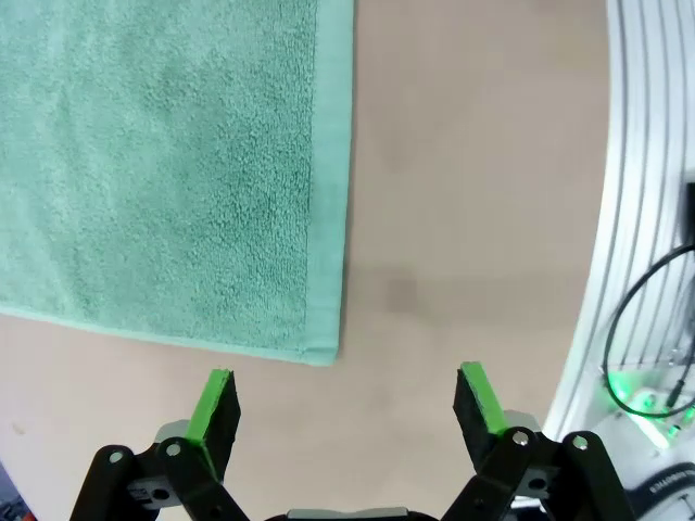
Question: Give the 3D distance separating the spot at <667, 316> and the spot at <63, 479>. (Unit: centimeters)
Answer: 71.0

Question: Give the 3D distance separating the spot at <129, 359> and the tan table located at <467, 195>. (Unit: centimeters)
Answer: 24.1

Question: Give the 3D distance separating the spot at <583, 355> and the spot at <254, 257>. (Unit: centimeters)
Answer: 36.0

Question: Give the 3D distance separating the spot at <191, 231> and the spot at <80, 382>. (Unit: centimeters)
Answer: 17.4

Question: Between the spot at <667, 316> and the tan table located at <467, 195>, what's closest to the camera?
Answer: tan table located at <467, 195>

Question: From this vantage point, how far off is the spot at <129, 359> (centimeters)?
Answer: 24.2

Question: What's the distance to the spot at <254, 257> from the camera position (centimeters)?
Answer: 21.1

